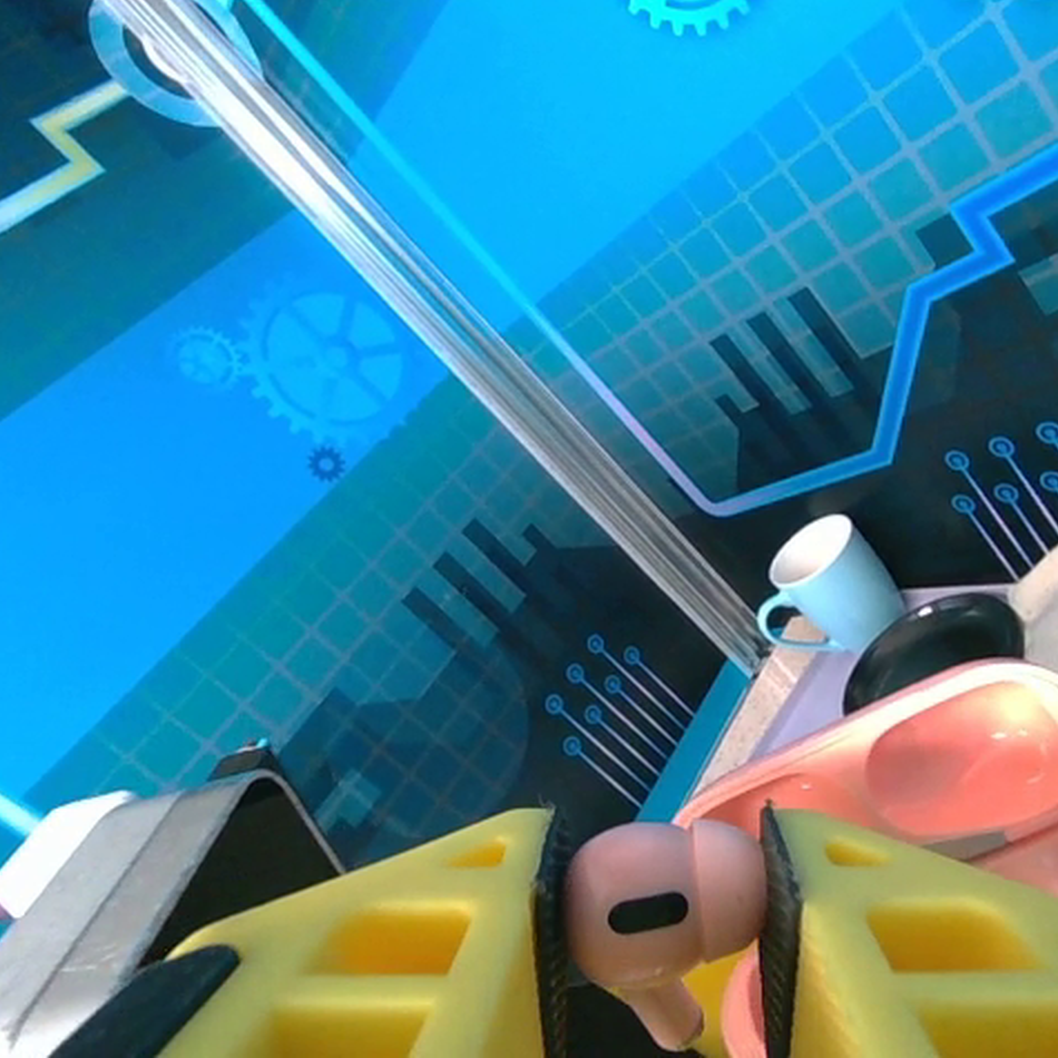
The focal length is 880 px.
* **depth to the smooth pink earbud:** 8.2 cm
* **width of the smooth pink earbud:** 1.8 cm
